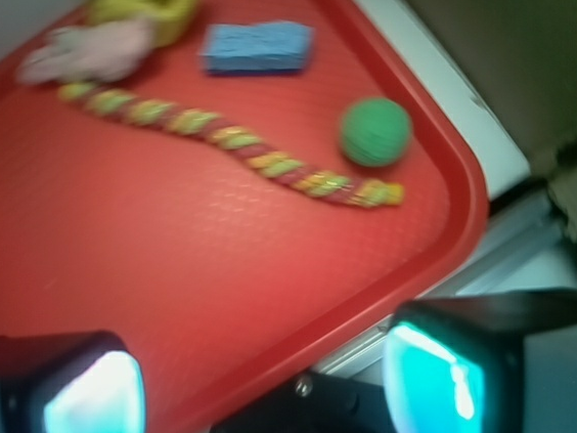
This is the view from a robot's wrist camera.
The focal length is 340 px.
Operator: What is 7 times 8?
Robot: It's 56
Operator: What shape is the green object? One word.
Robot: Round
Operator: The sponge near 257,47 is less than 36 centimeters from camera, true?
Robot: Yes
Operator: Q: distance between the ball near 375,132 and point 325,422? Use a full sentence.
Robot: Between the ball near 375,132 and point 325,422, the distance is 16.3 centimeters.
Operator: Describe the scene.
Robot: A gripper with two dark fingers, each with a glowing cyan area, is over a red tray. On the tray are a twisted multicoloured rope, a green ball, a blue block, a pale pink soft-looking object and something yellow at the top edge.
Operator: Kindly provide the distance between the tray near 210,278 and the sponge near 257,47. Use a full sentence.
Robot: From the tray near 210,278 to the sponge near 257,47 it is 15.6 centimeters.
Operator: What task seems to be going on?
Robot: Picking items from a tray
